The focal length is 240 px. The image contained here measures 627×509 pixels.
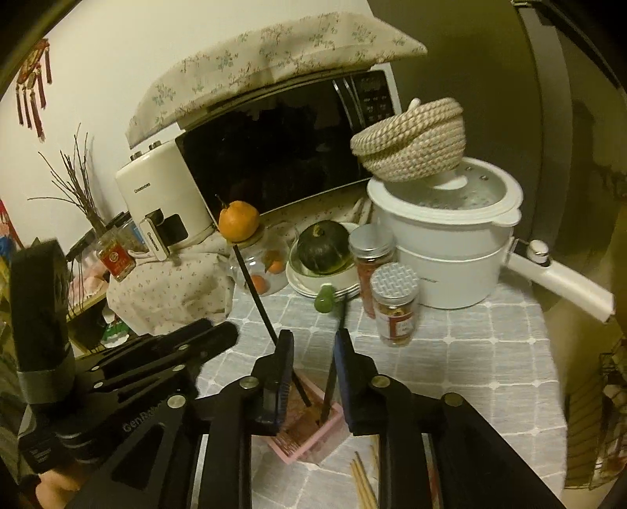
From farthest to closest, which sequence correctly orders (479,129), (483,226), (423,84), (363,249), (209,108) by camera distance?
(423,84), (479,129), (209,108), (363,249), (483,226)

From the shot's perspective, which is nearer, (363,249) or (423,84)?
(363,249)

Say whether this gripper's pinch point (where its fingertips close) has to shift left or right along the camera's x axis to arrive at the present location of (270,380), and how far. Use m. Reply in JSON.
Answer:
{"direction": "left", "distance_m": 0.017}

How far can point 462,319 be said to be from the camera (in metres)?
0.318

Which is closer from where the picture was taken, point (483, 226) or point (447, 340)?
point (483, 226)

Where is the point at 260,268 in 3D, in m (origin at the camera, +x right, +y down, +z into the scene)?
(-0.112, -0.015, 0.489)

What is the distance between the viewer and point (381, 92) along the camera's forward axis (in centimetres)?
36.6

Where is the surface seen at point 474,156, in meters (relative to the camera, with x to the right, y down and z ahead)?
(0.382, -0.286, 0.433)

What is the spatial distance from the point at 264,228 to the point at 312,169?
15.5 cm

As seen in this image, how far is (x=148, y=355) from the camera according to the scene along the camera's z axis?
14.2 centimetres

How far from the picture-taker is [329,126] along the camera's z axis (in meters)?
0.402

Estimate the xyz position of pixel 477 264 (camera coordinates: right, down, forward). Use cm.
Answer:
(20.6, -1.4, 25.6)

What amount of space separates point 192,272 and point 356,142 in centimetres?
47.9

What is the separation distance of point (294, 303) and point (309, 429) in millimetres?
236

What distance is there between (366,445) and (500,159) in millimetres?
573

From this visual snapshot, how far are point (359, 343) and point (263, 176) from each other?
1.176 feet

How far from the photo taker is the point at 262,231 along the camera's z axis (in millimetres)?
439

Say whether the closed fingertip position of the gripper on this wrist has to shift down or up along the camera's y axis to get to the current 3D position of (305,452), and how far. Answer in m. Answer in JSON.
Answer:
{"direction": "down", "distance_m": 0.124}

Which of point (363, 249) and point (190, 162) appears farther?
point (190, 162)

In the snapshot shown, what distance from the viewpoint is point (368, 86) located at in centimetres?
35.6

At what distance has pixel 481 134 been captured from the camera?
373 mm

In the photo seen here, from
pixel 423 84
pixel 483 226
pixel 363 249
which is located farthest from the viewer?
pixel 423 84

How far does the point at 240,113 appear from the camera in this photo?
35.8 cm

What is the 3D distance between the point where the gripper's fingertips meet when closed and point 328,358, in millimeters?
236

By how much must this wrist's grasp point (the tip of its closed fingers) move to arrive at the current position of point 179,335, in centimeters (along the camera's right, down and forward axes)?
(-10.5, 0.9, 3.1)

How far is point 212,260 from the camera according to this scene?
54.9cm

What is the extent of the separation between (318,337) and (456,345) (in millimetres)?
216
